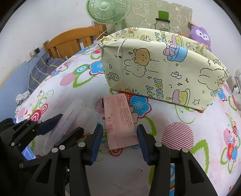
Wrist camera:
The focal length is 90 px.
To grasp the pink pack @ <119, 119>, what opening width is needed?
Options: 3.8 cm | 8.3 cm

3.8 cm

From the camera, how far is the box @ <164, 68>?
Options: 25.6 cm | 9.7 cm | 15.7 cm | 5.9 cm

9.7 cm

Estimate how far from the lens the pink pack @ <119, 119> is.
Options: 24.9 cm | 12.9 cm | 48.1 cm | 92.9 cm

12.9 cm

